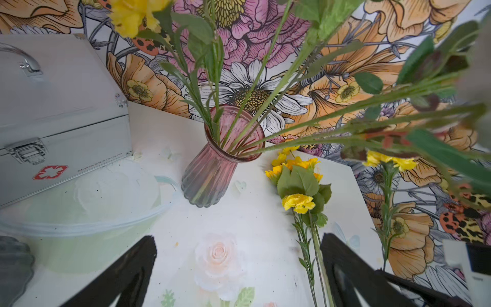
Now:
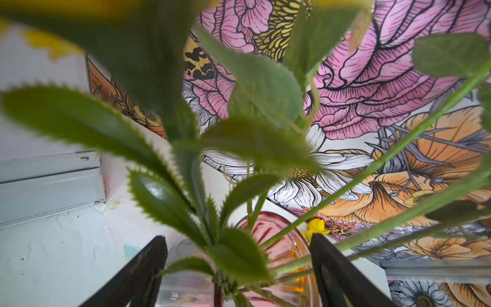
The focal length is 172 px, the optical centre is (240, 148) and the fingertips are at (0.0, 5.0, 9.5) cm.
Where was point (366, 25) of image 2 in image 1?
out of view
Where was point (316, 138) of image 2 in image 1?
[260, 70]
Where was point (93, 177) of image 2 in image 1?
[125, 124]
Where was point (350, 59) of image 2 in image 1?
[257, 7]
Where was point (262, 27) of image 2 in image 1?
[199, 2]
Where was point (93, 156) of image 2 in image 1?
[125, 104]
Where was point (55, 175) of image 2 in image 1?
[107, 120]
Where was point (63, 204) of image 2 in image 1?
[109, 154]
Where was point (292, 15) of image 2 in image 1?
out of view
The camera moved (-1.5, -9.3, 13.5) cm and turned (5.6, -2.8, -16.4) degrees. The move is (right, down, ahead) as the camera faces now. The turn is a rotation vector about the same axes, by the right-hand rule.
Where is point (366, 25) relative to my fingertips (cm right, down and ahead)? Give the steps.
Match in image 1: out of view, so can't triangulate
Depth by eye ≈ 16.8 cm
Right of the camera ≈ 12.3 cm
Down from the camera ≈ -11.3 cm
From the fingertips = (right, down, depth) − fingertips = (12.3, -11.3, 16.8) − (0.0, 5.0, 9.5) = (12.3, -16.3, 7.3) cm
Is that point where the fingertips would close? no
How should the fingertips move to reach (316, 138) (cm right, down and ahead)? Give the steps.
Match in image 1: (260, 70)
Lens distortion: small, but non-square pixels can throw off triangulation
Depth by eye ≈ 28.0 cm
Right of the camera = (x − centre x) × depth ÷ focal length = (316 − 240) × 28.0 ÷ 172 = 12.4 cm
Down from the camera = (y − centre y) × depth ÷ focal length = (138 − 148) × 28.0 ÷ 172 = -1.6 cm
From the fingertips = (right, down, depth) − fingertips = (12.4, -1.6, 28.0) − (0.0, 5.0, 9.5) = (12.4, -6.6, 18.5) cm
Is that point where the fingertips would close? no
